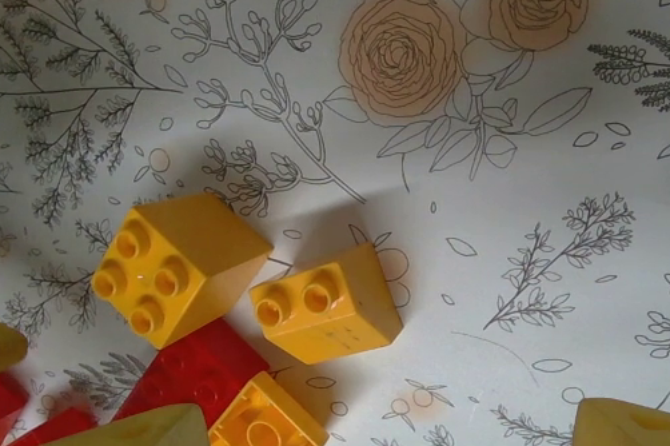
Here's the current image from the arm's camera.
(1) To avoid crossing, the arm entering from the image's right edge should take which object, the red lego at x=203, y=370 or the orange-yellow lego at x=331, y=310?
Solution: The orange-yellow lego
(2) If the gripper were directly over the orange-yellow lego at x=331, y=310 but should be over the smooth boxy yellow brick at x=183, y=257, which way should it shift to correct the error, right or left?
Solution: Left
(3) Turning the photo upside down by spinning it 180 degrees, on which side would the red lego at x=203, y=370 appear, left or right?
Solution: Right
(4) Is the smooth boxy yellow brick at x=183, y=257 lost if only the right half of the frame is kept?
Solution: Yes
